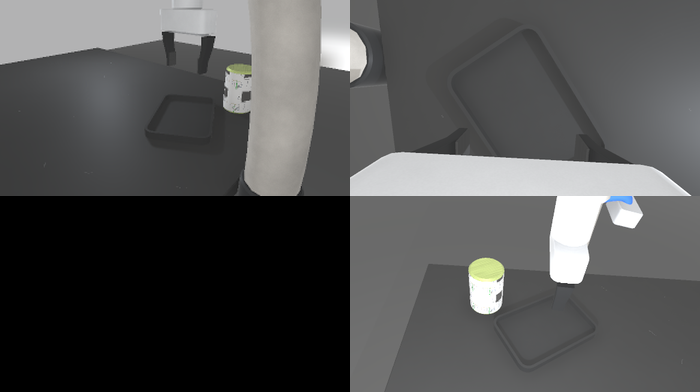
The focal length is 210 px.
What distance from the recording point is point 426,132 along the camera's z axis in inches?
11.84

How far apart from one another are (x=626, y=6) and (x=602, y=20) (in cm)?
3.5

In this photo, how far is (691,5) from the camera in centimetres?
26.8

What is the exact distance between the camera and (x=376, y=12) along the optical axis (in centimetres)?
120.0

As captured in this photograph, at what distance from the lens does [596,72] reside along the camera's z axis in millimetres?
282

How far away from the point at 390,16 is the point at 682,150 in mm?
439

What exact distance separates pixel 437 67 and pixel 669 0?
1.036ft

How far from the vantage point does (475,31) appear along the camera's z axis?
0.922 feet

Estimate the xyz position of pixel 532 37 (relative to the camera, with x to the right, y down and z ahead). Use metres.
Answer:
(0.010, -0.080, 0.276)

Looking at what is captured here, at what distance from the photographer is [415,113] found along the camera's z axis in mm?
298

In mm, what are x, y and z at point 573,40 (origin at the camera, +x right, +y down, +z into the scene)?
(65, -76, 278)

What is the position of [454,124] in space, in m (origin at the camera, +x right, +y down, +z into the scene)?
(-0.100, 0.037, 0.298)

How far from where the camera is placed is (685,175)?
0.295 meters

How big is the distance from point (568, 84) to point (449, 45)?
0.168 metres

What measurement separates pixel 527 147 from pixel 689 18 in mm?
269

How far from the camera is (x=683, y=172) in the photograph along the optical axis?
0.295m

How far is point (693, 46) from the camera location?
0.274m

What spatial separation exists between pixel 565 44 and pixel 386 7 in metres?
0.245
